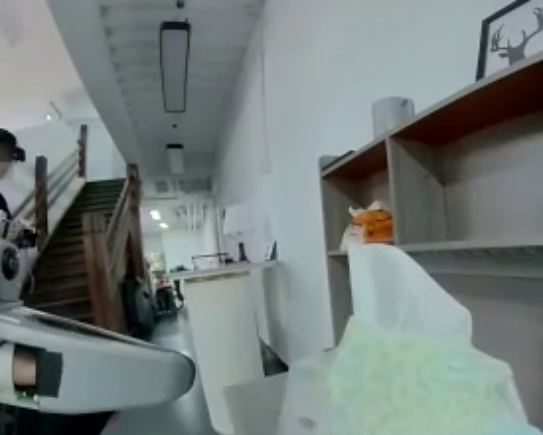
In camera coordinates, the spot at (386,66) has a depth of 74 cm.
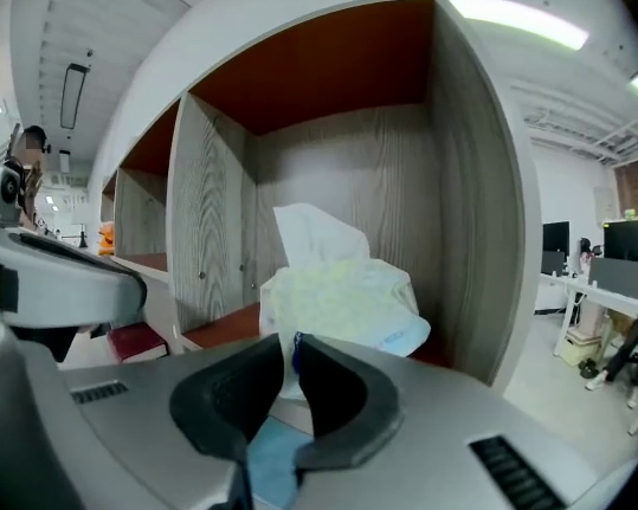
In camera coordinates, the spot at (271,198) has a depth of 24 cm.
